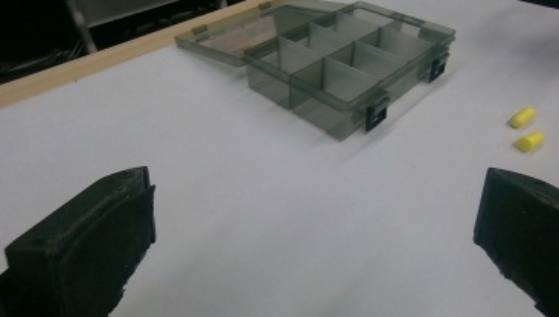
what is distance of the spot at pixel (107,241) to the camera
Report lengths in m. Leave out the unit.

0.067

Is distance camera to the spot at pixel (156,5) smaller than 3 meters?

Yes

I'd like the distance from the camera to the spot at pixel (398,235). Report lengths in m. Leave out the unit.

0.227

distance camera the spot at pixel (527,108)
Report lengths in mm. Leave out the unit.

304

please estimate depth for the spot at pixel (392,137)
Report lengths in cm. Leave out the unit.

29.6

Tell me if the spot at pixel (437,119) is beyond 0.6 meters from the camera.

No

